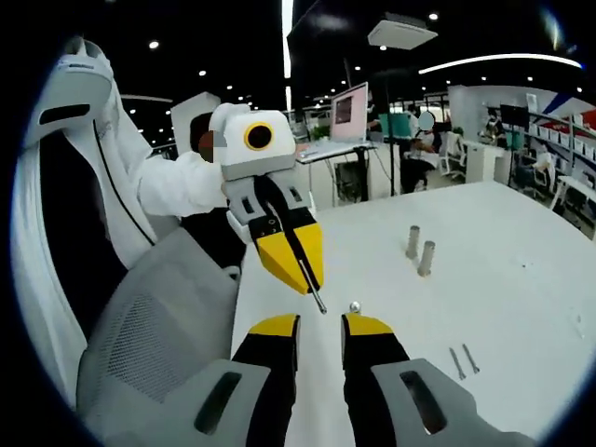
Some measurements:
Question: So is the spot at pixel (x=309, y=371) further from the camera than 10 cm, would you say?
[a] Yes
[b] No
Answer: a

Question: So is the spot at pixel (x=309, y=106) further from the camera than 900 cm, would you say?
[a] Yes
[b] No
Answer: b

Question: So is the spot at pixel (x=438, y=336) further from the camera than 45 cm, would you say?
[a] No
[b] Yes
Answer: a

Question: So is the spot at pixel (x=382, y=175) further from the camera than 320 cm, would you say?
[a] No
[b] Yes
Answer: a

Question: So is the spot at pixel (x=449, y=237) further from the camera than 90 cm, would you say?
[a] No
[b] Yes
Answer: a

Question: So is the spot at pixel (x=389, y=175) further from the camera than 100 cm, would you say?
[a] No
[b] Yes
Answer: b

